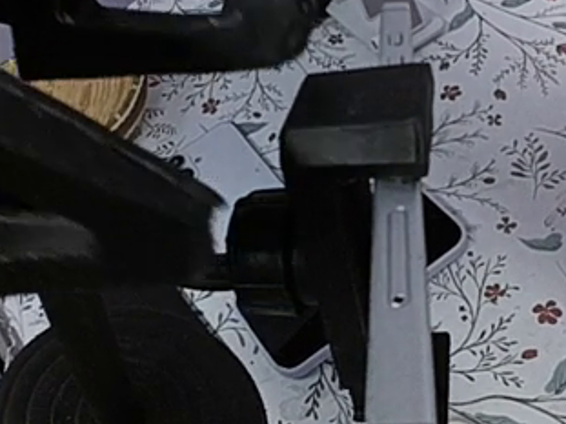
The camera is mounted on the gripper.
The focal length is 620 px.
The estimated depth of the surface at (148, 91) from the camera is 57.6 centimeters.
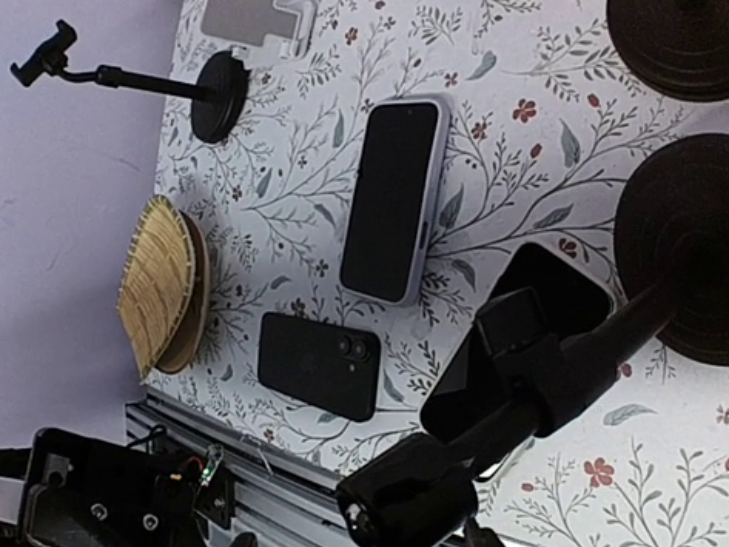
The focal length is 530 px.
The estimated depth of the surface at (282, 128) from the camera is 49.6 centimeters.
